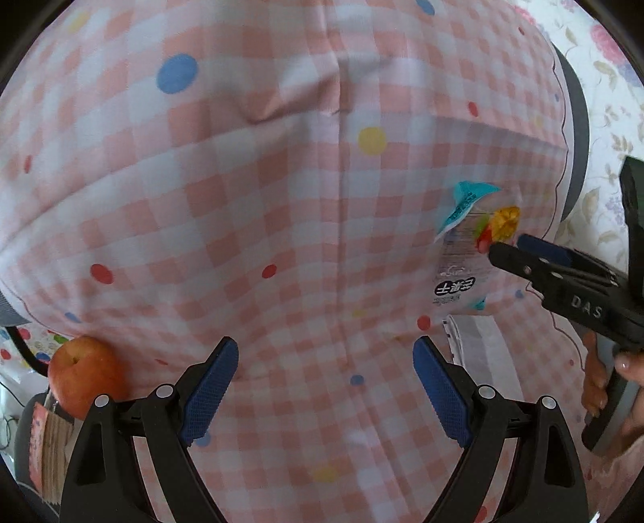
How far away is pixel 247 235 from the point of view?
109 millimetres

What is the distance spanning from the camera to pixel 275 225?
11.5 centimetres

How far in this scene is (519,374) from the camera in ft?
0.566

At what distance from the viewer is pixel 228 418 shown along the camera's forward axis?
151 millimetres

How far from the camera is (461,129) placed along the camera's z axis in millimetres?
108

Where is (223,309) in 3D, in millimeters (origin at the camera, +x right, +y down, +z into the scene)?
(-58, 20, 134)

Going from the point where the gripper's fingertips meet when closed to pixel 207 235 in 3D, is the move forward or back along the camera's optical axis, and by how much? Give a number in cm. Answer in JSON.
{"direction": "back", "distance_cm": 3.4}

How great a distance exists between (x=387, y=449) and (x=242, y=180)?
17.7cm

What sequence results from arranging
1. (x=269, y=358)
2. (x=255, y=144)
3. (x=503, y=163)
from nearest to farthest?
(x=255, y=144) → (x=503, y=163) → (x=269, y=358)

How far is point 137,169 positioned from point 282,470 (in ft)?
0.594

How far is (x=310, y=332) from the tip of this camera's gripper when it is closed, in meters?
0.062

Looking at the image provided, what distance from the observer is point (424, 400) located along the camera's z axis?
160 millimetres

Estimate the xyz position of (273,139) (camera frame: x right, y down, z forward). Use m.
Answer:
(-0.020, -0.053, 0.086)

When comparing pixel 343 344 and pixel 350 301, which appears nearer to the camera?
pixel 350 301

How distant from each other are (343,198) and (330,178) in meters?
0.013

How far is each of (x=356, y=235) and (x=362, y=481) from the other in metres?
0.159

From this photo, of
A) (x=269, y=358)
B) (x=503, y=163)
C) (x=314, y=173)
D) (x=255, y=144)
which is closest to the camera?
(x=255, y=144)

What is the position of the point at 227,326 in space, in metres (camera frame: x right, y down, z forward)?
(-0.060, 0.033, 0.145)

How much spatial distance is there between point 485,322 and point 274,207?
0.786 ft

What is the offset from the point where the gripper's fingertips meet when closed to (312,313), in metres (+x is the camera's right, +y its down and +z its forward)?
(-0.008, -0.007, 0.047)

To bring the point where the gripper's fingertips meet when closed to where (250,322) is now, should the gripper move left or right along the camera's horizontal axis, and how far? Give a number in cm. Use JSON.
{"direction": "left", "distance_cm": 4.7}

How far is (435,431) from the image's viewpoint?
14.0cm

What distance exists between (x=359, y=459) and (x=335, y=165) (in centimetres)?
17.7

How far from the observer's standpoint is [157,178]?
0.072 meters

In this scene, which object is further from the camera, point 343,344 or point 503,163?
point 343,344

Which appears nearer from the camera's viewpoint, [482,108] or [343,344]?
[482,108]

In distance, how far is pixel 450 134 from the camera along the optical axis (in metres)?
0.109
